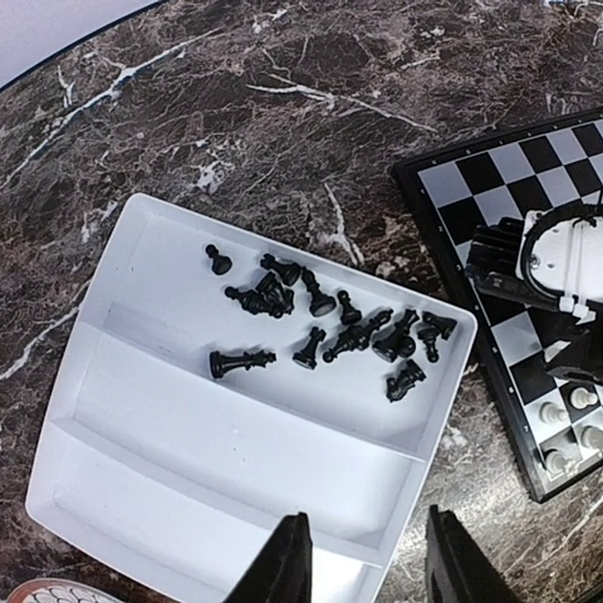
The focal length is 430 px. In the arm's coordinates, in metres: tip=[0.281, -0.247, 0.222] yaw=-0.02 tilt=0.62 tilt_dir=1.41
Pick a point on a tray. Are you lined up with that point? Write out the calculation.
Tray: pixel (155, 452)
Spot straight below the gripper: (339, 438)
Gap right in the image: about -0.138 m
Gap up in the image: about -0.015 m
Image right, in the arm's axes = (cos(yaw), sin(yaw)) = (cos(-0.02), sin(-0.02)) = (1.000, -0.020)
Image up, in the arm's axes = (-sin(yaw), cos(yaw)) = (0.020, 1.000)
Move = gap right * image right + gap up * image up = -0.138 * (1.000, -0.020) + (-0.015) * (0.020, 1.000) = (-0.138, -0.012) m
New position = tip + move = (0.281, -0.247) + (-0.138, -0.012) = (0.143, -0.259) m
Distance to move = sqrt((-0.138)^2 + (-0.012)^2) = 0.139 m
Lined up (within 0.02 m)? 0.139 >= 0.02, so no
